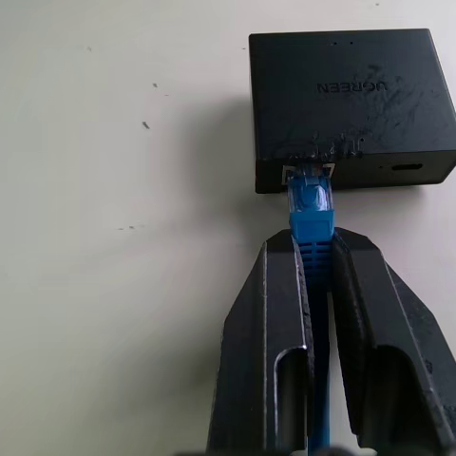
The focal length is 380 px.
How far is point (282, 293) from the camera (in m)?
0.069
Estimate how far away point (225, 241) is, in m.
0.107
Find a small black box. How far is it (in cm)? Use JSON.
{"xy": [355, 100], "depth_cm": 10.0}
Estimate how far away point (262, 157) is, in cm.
9.4
